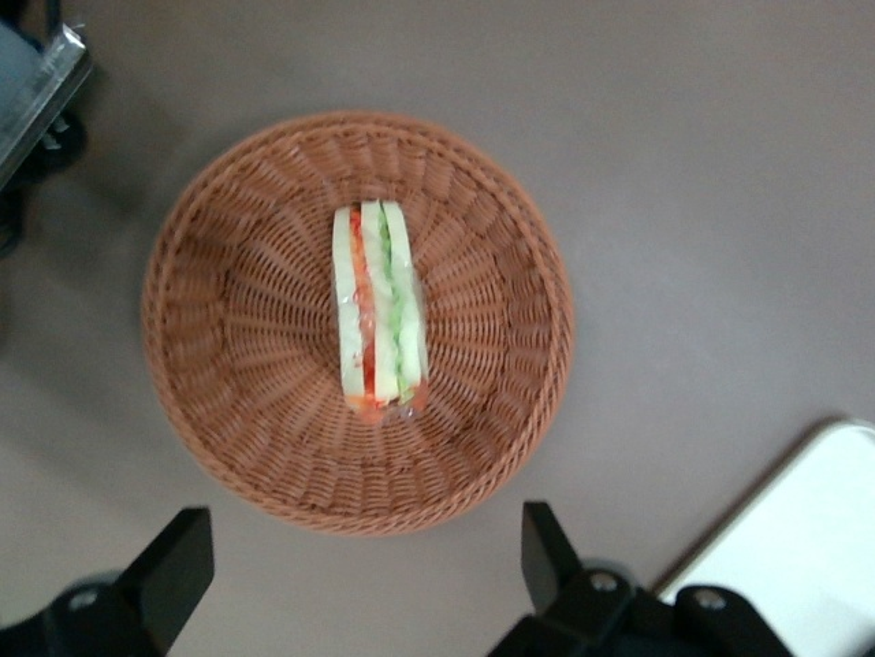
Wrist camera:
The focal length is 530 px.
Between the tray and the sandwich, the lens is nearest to the sandwich.
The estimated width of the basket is 11.3in.
